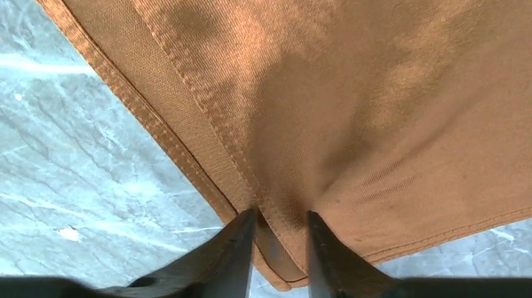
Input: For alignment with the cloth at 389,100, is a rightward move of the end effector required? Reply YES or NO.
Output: YES.
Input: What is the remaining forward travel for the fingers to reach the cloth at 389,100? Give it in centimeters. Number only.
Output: 1.6
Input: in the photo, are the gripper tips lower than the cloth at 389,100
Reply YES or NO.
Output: YES.
